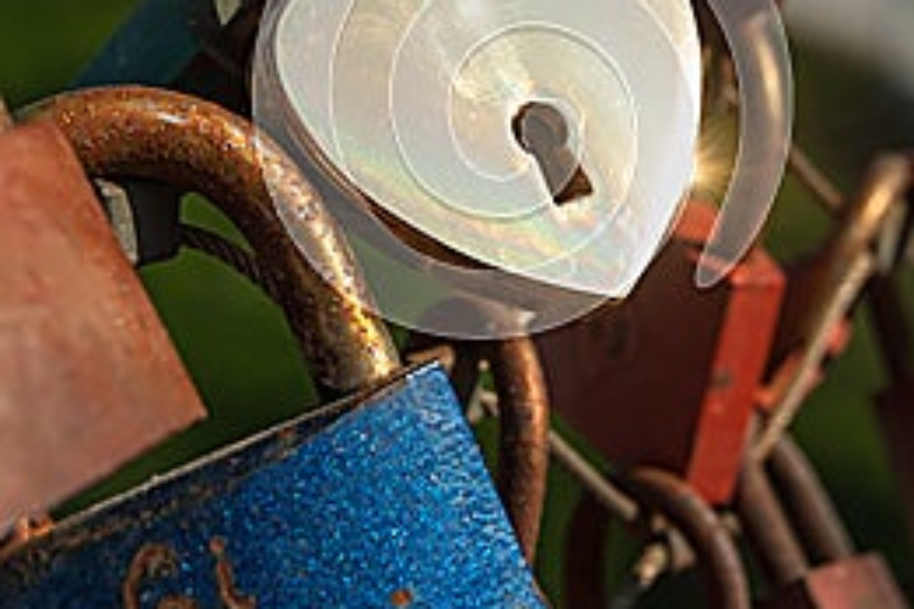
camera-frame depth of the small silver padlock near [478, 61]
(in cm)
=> 43.6 cm
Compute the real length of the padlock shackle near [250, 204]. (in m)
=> 0.039 m
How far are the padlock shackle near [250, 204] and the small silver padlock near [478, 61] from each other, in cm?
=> 2.8 cm
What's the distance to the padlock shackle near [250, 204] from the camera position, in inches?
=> 16.7 in
